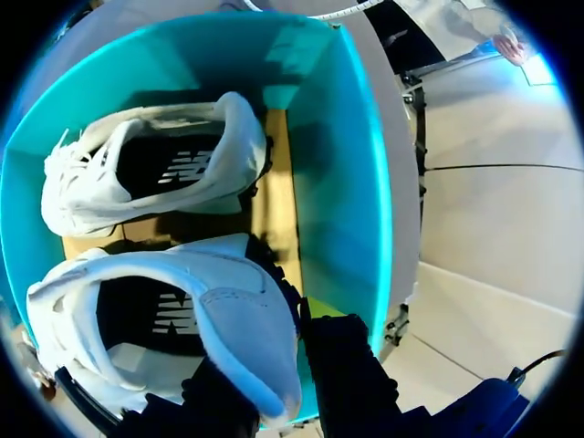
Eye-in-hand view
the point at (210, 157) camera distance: 5.9 in
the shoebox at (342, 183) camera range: 4.8 in
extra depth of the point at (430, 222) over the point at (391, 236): 40.4 in
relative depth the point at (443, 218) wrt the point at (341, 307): 33.6 in
